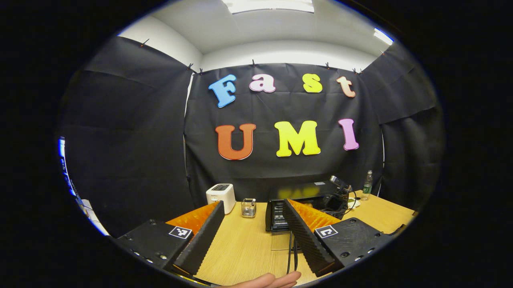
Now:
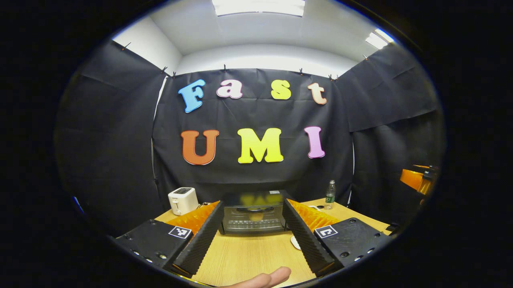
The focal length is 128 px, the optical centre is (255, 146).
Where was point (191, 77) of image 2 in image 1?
[220, 72]
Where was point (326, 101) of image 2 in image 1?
[355, 94]
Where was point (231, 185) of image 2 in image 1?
[270, 179]
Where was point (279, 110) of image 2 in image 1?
[313, 103]
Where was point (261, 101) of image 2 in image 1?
[294, 94]
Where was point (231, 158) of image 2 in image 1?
[269, 151]
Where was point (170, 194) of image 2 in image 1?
[208, 191]
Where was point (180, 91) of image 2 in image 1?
[211, 86]
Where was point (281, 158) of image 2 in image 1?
[319, 150]
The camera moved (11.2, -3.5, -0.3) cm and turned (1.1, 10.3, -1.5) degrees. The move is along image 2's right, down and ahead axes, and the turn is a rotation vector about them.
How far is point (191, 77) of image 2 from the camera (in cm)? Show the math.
Same point in image 1: (220, 72)
Lens distortion: too large to triangulate
Depth by eye ≈ 91.5 cm
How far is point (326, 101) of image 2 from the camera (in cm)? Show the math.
Same point in image 1: (355, 94)
Lens distortion: too large to triangulate
Depth by eye ≈ 97.7 cm
